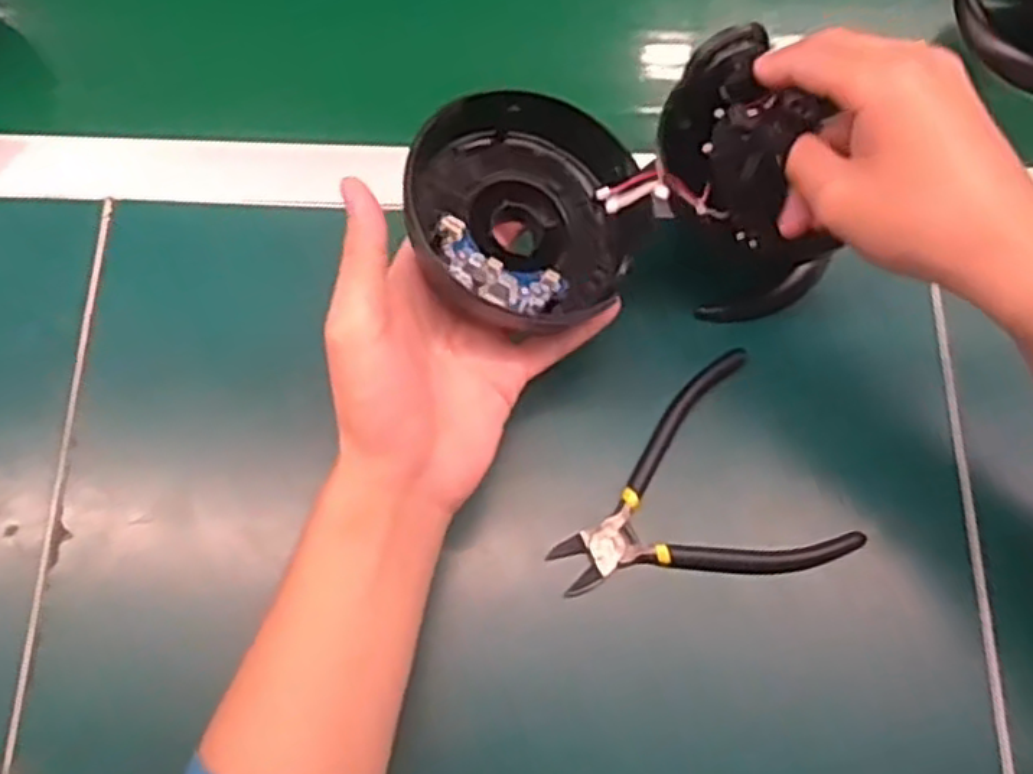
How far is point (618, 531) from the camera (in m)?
0.465
